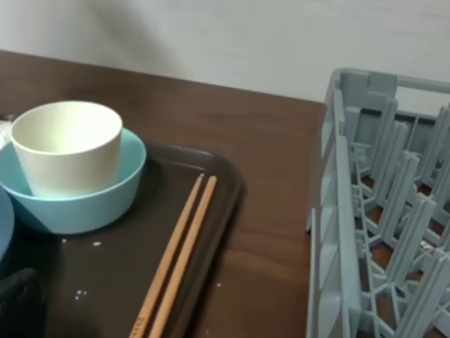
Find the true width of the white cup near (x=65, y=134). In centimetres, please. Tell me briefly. 6.5 cm
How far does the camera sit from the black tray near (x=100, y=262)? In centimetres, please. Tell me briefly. About 31.0 cm.
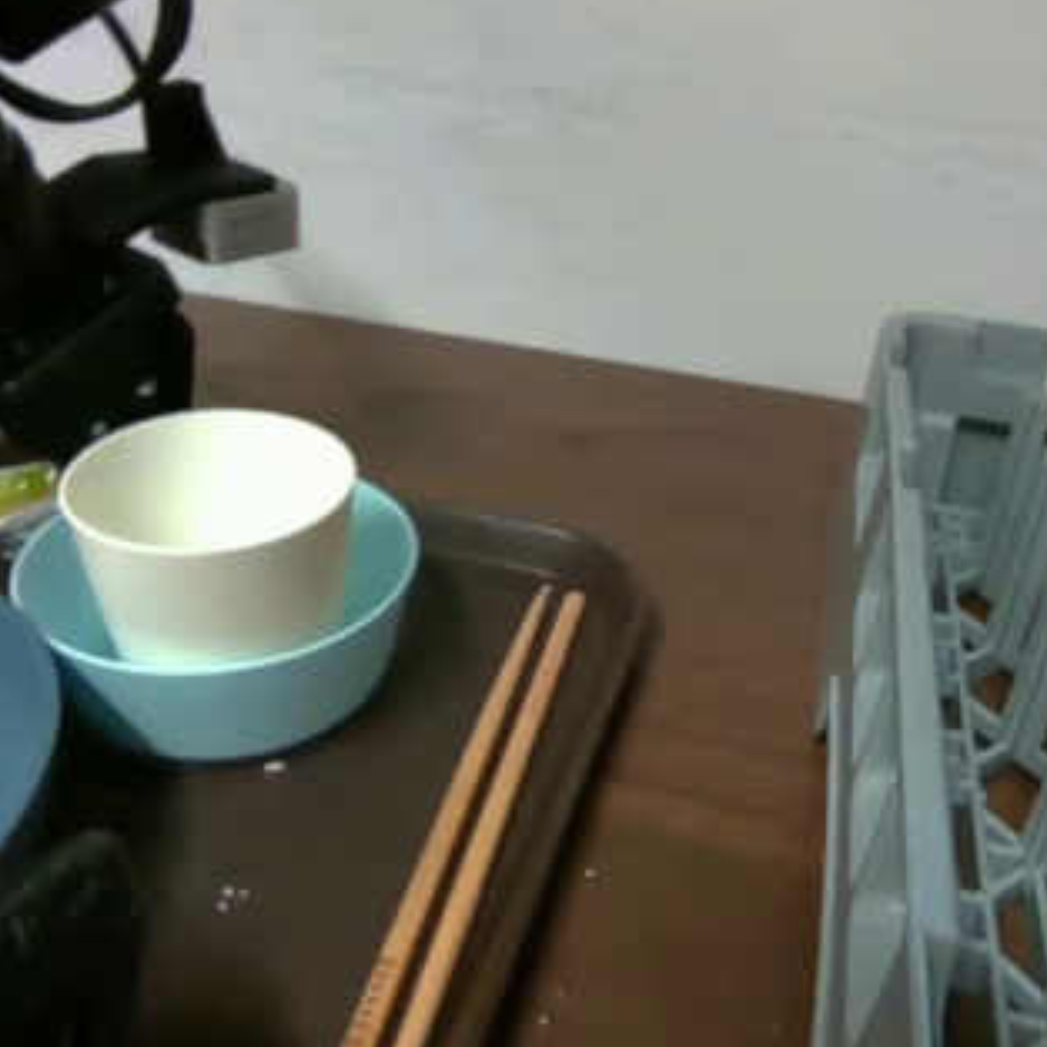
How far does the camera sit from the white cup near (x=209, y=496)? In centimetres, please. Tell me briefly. About 33.2 cm.
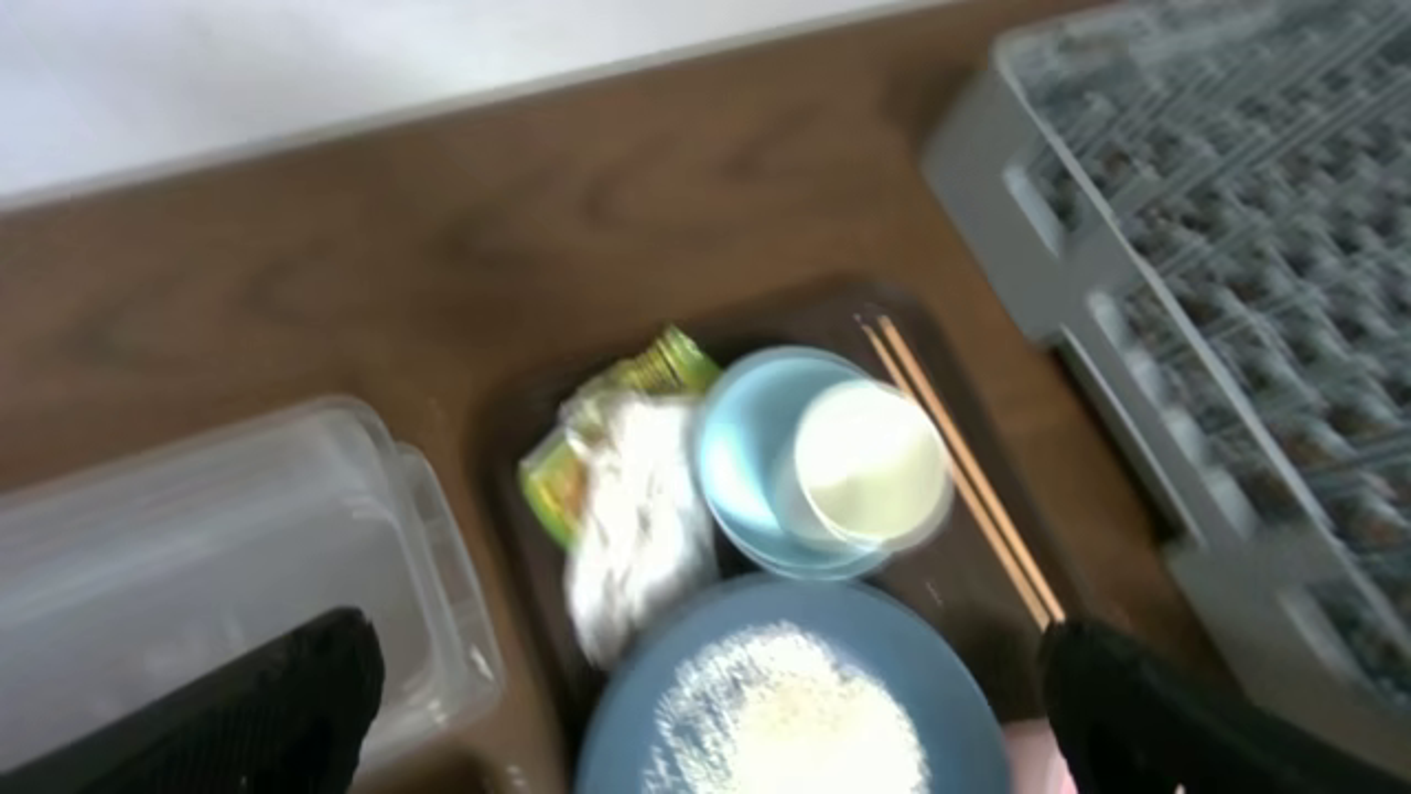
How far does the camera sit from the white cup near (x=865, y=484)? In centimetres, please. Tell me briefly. About 34.2 cm.
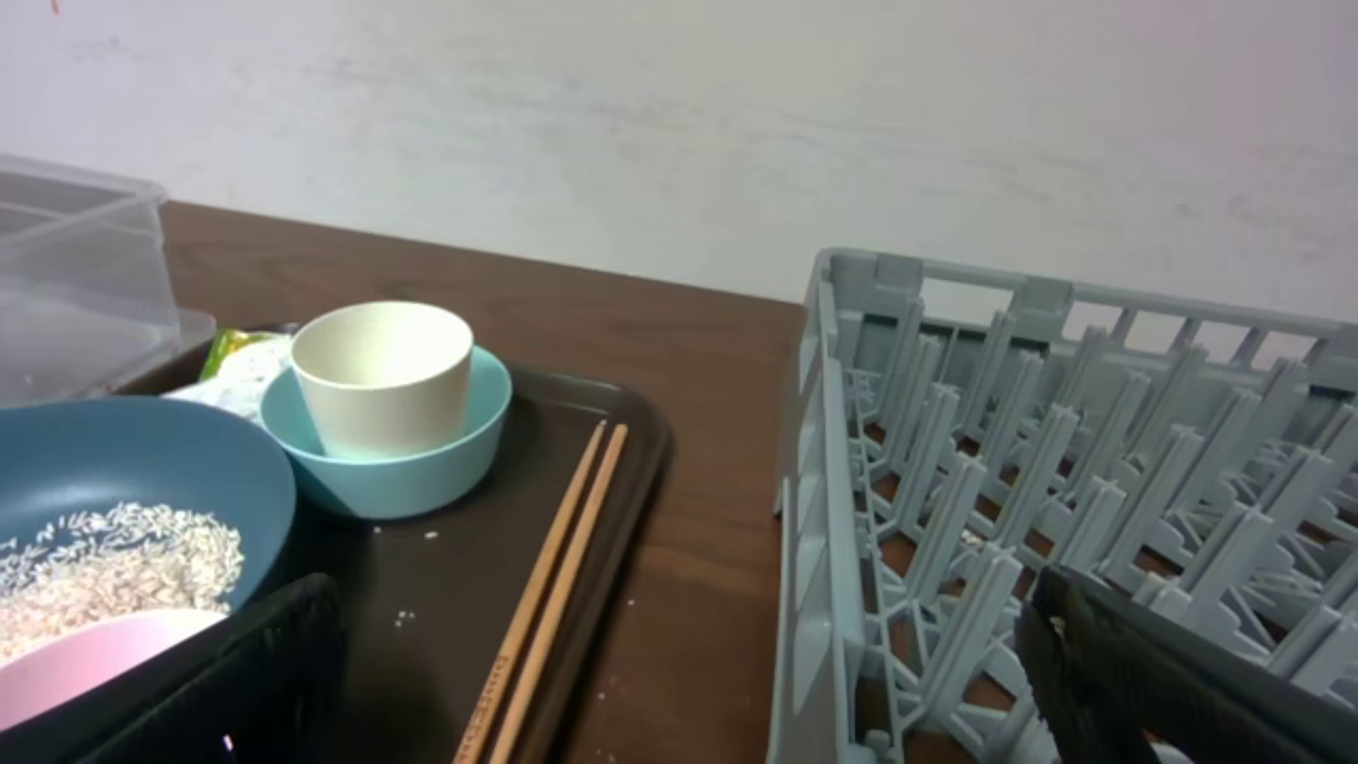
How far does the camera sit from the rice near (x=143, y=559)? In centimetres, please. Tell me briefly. About 28.8 cm.
